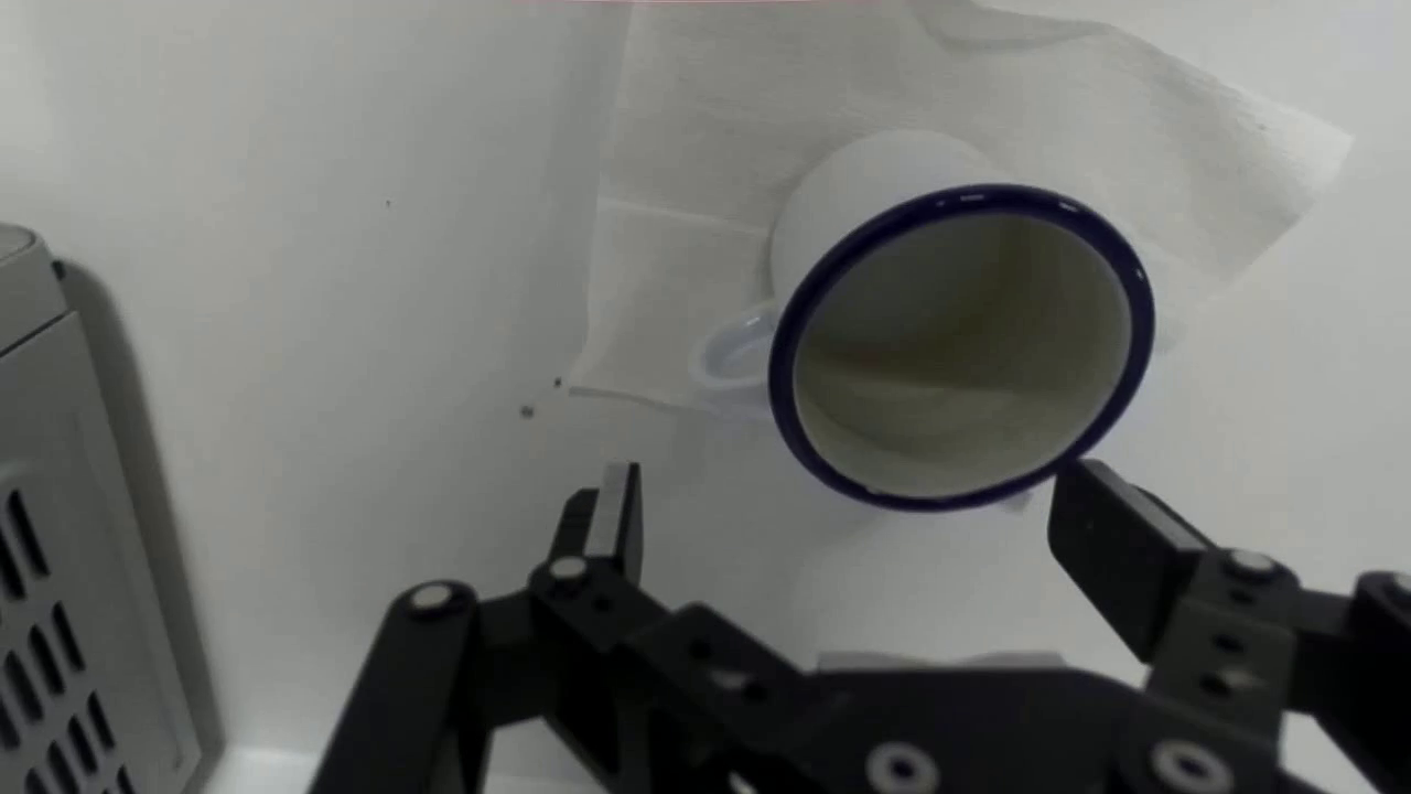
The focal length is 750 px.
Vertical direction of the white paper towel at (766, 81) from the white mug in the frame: up
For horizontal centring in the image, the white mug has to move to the left.
